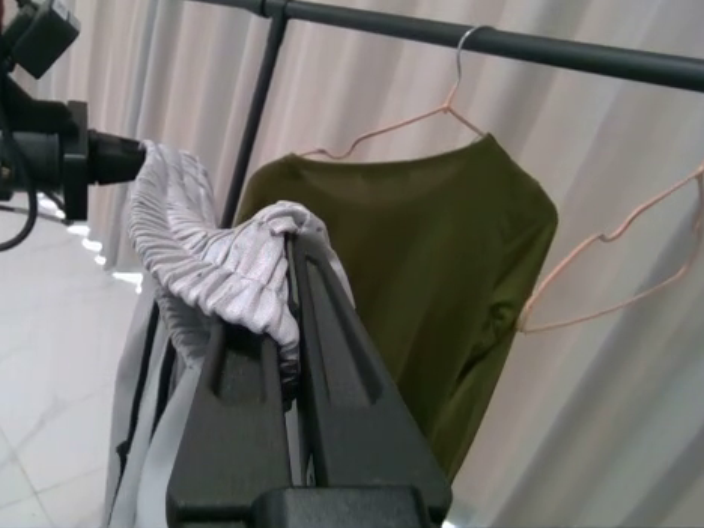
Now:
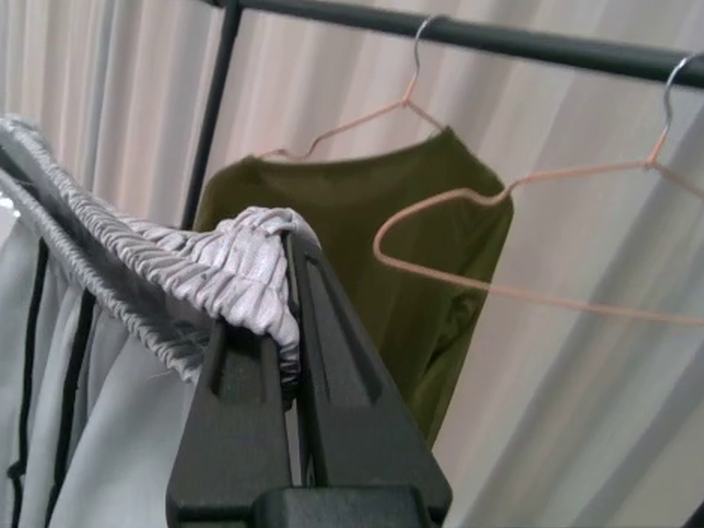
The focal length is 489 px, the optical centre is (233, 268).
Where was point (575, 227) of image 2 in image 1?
[617, 240]
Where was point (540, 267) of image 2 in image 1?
[579, 279]
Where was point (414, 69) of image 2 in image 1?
[455, 78]
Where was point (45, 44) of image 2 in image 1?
[89, 49]
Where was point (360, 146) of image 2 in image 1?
[399, 149]
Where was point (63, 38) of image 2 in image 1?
[106, 43]
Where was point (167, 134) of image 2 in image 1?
[204, 138]
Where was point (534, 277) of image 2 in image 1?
[573, 290]
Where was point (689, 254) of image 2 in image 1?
out of view
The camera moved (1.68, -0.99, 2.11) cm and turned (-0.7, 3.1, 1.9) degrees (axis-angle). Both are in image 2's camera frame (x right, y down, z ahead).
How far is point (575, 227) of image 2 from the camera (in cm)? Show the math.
Same point in image 1: (617, 240)
Lens distortion: too large to triangulate
Depth by eye: about 98.9 cm
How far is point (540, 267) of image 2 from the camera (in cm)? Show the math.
Same point in image 1: (579, 279)
Lens distortion: small
Corrected for the turn = (579, 279) rotated by (0.7, -3.1, -1.9) degrees = (541, 262)
Parallax in y = 262 - 267 = -5 px, too small to triangulate
Depth by eye: about 104.3 cm
